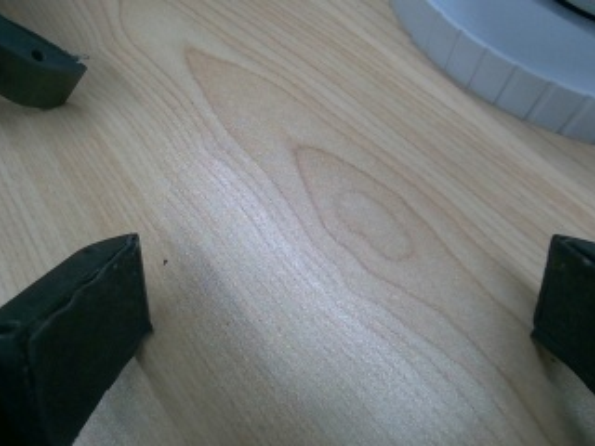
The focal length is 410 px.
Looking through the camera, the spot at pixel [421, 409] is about 8.6 centimetres away.
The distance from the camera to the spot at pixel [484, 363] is 9.0 centimetres.
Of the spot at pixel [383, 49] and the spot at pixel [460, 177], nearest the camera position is the spot at pixel [460, 177].
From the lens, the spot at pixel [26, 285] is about 10.1 centimetres away.
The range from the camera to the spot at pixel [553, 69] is 11.2 centimetres.
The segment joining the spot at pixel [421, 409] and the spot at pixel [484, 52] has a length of 10.0 centimetres.
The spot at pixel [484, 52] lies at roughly 11.7 centimetres from the camera.
